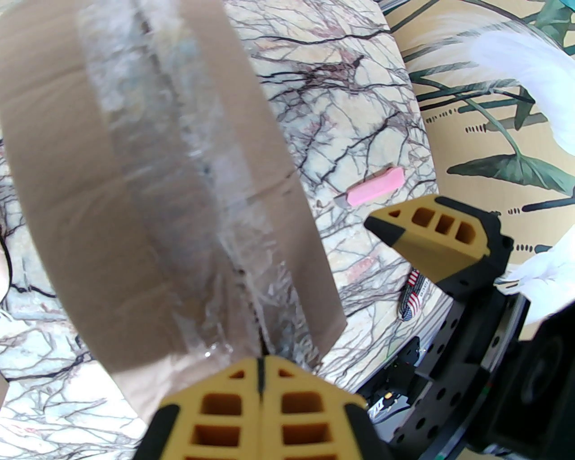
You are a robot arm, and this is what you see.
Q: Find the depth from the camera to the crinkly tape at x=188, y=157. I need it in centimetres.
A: 11.1
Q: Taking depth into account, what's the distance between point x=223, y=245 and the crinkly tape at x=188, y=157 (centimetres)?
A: 3.6
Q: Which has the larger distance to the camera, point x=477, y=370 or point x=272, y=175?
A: point x=272, y=175
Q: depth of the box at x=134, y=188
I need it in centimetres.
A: 10.0
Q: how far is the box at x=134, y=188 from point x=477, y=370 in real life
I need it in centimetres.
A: 15.8
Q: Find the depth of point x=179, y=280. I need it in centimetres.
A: 10.7
